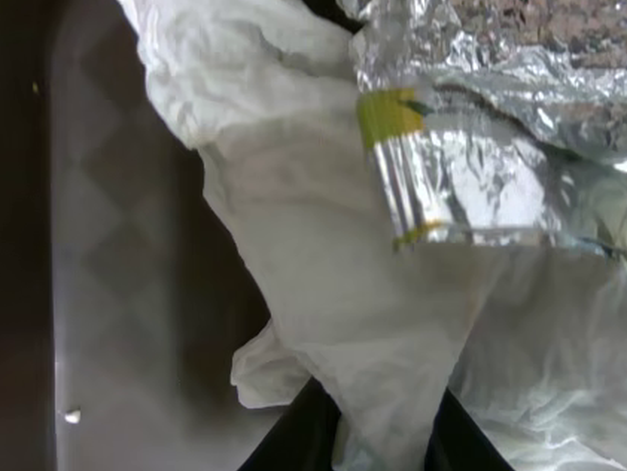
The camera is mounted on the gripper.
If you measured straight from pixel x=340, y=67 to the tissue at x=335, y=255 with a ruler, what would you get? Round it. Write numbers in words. three centimetres
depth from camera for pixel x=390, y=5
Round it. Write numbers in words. seven centimetres
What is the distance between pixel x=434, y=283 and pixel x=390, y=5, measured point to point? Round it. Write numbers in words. four centimetres
